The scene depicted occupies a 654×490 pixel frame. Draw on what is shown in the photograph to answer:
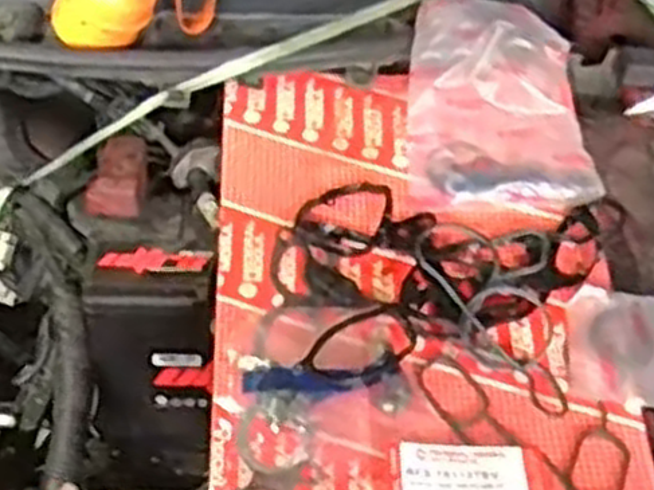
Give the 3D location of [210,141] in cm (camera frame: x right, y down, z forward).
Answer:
(-9.9, -8.6, 85.6)

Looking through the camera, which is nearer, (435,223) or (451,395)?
(451,395)

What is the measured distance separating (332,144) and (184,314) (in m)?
0.18

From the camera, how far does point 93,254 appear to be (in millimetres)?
806

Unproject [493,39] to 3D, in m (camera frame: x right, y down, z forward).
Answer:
(0.131, -0.162, 0.835)

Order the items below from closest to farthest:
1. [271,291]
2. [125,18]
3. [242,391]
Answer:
[242,391]
[271,291]
[125,18]

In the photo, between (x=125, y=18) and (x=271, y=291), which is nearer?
(x=271, y=291)

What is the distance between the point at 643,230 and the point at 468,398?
0.22m

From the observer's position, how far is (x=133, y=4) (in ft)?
2.70

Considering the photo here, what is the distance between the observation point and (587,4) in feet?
3.55

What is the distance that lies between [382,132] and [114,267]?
246mm

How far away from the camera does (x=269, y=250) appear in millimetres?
765

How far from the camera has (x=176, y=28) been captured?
2.977ft

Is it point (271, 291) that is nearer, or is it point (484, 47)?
point (271, 291)

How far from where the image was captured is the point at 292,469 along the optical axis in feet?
2.14

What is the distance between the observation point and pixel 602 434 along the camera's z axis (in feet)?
2.23

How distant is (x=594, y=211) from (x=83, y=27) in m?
0.43

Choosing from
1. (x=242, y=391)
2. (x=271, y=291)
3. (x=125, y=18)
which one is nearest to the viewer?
(x=242, y=391)

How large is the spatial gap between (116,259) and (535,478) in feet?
1.18

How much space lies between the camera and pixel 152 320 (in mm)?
817

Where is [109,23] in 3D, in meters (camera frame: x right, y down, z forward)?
(-0.175, -0.177, 0.819)

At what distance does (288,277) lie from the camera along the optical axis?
75.2cm

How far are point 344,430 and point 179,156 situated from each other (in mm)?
306
